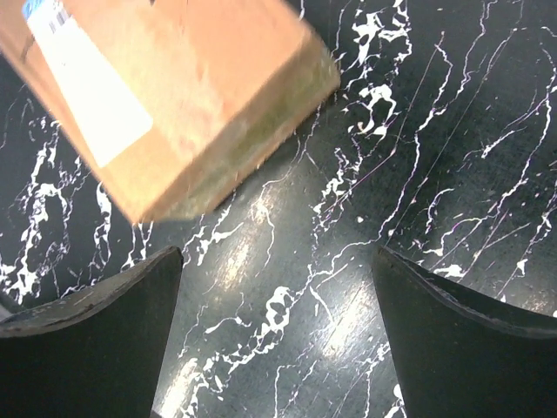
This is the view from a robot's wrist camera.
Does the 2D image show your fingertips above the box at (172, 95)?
no
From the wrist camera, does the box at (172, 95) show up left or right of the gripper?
left
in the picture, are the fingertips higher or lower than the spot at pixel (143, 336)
higher
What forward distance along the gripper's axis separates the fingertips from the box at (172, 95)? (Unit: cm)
11.1 centimeters
